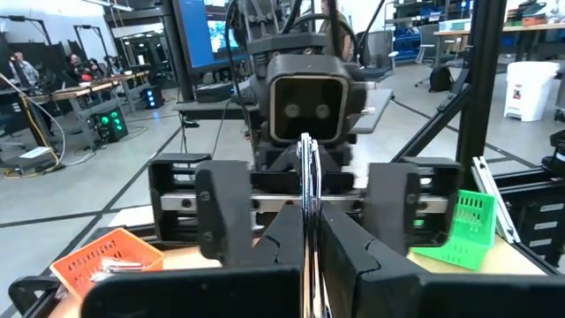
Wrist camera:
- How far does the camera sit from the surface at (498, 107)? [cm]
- 369.5cm
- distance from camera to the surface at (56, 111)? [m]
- 3.829m
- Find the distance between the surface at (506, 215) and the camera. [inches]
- 18.5in
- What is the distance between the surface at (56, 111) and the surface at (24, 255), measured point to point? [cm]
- 259.1cm
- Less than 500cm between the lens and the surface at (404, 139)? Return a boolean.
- True
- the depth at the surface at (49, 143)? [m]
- 3.668m
